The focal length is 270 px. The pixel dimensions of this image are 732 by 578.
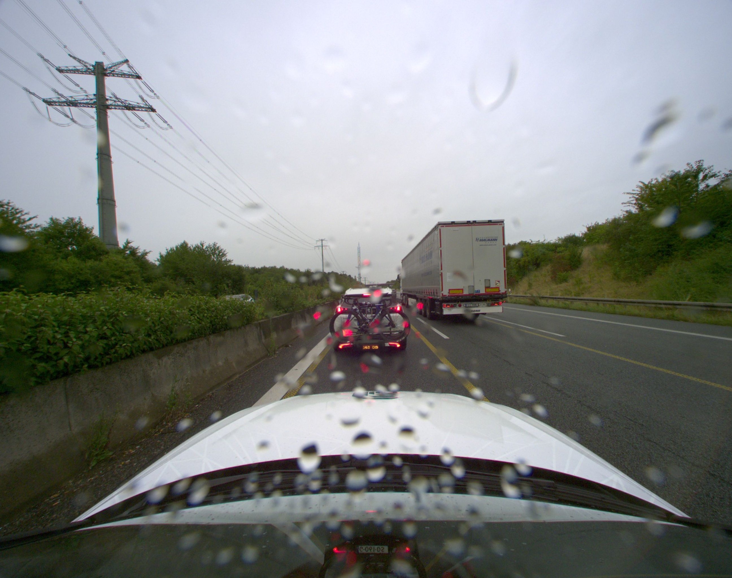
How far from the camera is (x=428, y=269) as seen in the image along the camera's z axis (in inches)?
498

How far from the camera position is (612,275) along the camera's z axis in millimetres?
22230

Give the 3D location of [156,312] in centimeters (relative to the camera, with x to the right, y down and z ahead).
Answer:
(-284, 32, 361)

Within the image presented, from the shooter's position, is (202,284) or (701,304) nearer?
(701,304)

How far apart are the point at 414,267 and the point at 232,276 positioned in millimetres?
39524

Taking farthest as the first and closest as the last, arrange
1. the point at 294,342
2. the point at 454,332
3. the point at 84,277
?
the point at 84,277, the point at 454,332, the point at 294,342

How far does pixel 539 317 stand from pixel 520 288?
2333 cm

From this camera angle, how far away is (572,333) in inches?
338

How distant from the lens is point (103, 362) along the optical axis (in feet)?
8.85

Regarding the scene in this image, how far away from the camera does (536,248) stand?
37.6 m

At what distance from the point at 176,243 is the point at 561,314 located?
49.2m

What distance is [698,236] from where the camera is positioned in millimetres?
17511

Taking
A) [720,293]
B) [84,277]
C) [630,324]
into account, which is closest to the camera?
[630,324]

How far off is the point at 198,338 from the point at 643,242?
30.4 meters

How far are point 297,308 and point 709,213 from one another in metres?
26.3

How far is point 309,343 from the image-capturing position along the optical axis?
25.7 ft

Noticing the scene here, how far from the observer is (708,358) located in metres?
5.55

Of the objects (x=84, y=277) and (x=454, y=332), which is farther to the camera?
(x=84, y=277)

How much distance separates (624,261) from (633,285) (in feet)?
13.2

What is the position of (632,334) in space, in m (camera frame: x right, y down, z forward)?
(7.91, 1.40, 8.29)

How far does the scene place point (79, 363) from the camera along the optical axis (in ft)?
7.99

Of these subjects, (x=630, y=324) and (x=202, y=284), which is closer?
(x=630, y=324)

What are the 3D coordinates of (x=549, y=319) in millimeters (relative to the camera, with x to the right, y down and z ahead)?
(8000, 1429, 12246)
